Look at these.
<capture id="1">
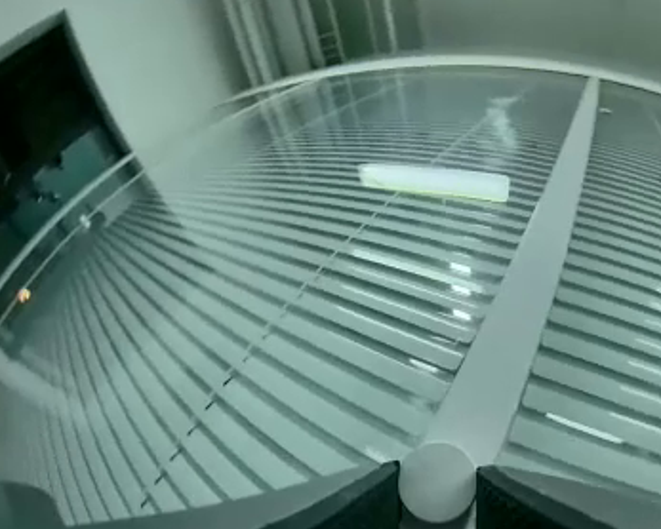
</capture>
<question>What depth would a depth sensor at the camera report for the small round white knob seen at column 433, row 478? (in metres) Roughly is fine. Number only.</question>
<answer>0.09</answer>
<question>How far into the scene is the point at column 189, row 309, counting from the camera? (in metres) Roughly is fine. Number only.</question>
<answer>0.30</answer>
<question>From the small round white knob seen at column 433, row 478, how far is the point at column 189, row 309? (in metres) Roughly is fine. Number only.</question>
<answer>0.28</answer>
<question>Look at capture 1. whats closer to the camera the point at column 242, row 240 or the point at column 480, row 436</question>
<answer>point at column 480, row 436</answer>
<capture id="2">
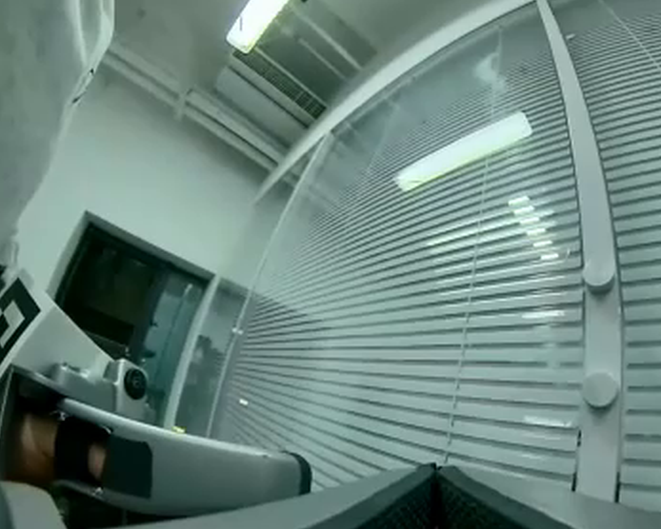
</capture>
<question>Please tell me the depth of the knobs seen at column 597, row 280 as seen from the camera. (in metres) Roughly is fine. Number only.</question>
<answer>0.19</answer>
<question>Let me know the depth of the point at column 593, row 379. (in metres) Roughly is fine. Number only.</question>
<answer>0.16</answer>
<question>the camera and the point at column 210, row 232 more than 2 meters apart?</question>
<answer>yes</answer>
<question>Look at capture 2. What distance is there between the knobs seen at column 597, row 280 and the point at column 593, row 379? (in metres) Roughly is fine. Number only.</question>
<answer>0.10</answer>
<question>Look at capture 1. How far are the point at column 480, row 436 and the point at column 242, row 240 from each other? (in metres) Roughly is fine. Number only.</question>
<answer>0.33</answer>
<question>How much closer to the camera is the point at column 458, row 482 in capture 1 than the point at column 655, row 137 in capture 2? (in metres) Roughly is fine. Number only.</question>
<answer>0.13</answer>
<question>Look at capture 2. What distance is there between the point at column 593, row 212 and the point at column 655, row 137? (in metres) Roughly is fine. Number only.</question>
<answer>0.18</answer>
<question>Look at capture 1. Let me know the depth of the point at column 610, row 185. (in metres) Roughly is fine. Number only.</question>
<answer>0.22</answer>
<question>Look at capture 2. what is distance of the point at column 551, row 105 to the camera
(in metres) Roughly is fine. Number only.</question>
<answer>0.41</answer>
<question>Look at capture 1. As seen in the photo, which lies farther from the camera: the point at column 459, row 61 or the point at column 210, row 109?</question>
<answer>point at column 210, row 109</answer>
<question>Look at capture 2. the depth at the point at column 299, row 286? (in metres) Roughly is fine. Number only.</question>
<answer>0.87</answer>
